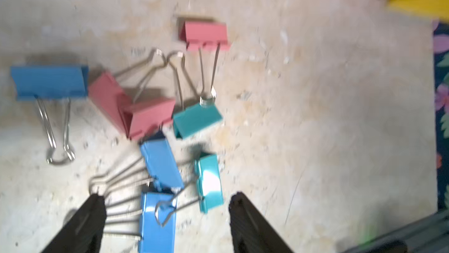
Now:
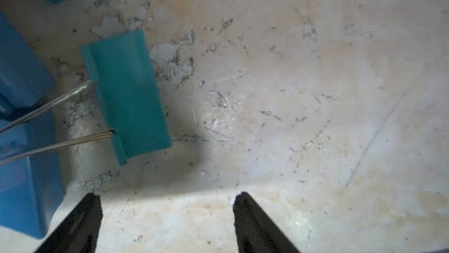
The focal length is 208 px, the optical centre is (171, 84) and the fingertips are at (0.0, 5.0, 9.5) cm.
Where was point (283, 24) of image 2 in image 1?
[256, 146]
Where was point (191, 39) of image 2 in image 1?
[224, 152]
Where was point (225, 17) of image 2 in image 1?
[236, 143]
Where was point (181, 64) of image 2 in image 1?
[220, 163]
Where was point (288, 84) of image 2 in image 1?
[259, 171]
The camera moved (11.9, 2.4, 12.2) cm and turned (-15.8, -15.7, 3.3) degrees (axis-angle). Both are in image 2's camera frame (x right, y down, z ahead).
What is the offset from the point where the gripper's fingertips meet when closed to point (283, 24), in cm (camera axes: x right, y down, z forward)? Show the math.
Match in image 1: (256, 146)
Lens distortion: small, but non-square pixels can throw off triangulation
Estimated depth ~ 10.7 cm
Right of the camera ~ 5.7 cm
Down from the camera ~ -2.9 cm
From the fingertips = (right, down, depth) - fingertips = (5.7, -2.9, 10.7) - (0.0, 5.0, 9.5) = (5.7, -7.9, 1.2) cm
Between the fingers? no
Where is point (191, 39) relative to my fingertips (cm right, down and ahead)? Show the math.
Match in image 1: (224, 152)
Lens distortion: small
Without the rotation = (224, 152) rotated by (15.8, 15.7, -3.3) degrees = (289, 91)
Shift in x = 289 - 191 = 98 px
Pixels from centre = 289 - 171 = 118 px
Depth = (focal length * move right - pixels from centre * move ahead) / shift = (208 * 11.9 - 118 * 12.2) / 98 = (2475.2 - 1439.6) / 98 = 1035.6 / 98 = 10.6 cm
Right of the camera = (x - centre x) * depth / focal length = (191 - 171) * 10.6 / 208 = 1.0 cm
Down from the camera = (y - centre y) * depth / focal length = (39 - 84) * 10.6 / 208 = -2.3 cm
From the fingertips = (right, down, depth) - fingertips = (1.0, -2.3, 10.6) - (0.0, 5.0, 9.5) = (1.0, -7.3, 1.1) cm
Between the fingers? no
